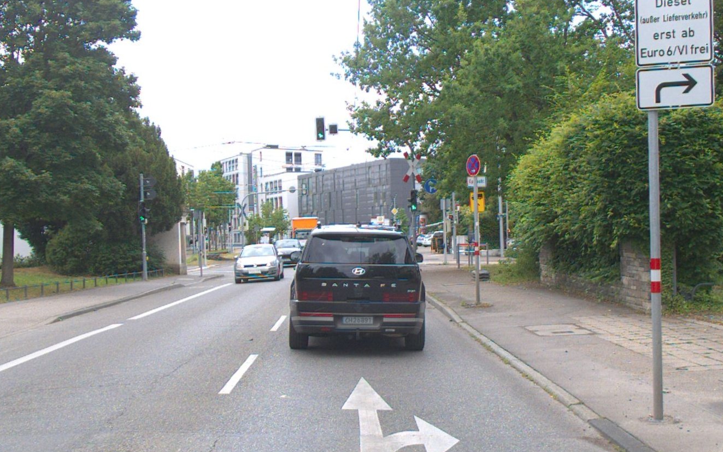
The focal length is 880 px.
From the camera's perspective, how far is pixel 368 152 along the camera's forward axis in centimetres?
3532

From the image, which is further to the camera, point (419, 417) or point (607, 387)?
point (607, 387)

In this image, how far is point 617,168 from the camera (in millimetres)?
15460

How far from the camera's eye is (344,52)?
106ft

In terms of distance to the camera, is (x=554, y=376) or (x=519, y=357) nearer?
(x=554, y=376)

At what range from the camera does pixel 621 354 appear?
11.0m

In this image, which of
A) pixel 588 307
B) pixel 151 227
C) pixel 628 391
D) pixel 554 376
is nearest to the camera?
pixel 628 391

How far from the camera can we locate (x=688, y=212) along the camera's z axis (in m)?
15.2

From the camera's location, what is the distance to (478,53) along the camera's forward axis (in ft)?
83.3

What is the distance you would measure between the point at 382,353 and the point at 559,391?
3606 mm

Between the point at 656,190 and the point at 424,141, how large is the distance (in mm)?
22557

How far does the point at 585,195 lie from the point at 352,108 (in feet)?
59.9

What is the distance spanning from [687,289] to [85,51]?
2142 centimetres

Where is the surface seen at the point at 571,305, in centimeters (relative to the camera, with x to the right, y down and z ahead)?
(416, 149, 1742)

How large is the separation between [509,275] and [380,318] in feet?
49.1

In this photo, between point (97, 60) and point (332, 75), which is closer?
point (97, 60)

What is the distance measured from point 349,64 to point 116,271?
638 inches

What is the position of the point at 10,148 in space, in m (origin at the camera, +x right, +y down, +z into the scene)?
(-10.67, -2.24, 26.88)

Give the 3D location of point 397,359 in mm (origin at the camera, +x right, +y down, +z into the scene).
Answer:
(463, 1646, 11377)

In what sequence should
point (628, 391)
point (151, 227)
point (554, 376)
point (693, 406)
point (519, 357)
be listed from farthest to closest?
1. point (151, 227)
2. point (519, 357)
3. point (554, 376)
4. point (628, 391)
5. point (693, 406)

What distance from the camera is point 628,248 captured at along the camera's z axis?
16.9 metres

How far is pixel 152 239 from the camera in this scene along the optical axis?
147ft

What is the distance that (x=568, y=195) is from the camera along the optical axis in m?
17.7
